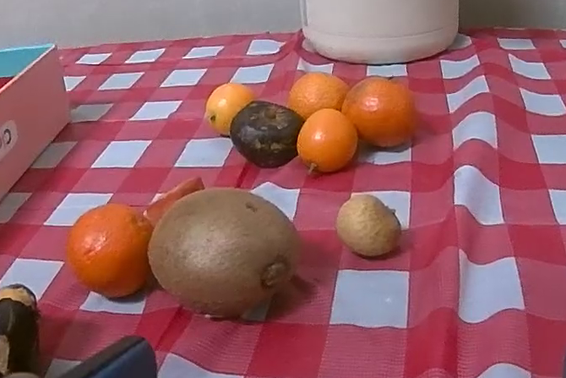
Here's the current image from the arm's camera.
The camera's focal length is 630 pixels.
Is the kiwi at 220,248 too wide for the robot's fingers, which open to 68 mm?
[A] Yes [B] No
[B] No
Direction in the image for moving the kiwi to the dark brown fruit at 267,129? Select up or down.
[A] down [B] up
[B] up
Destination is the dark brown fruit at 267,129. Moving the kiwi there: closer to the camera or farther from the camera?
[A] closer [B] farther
[B] farther
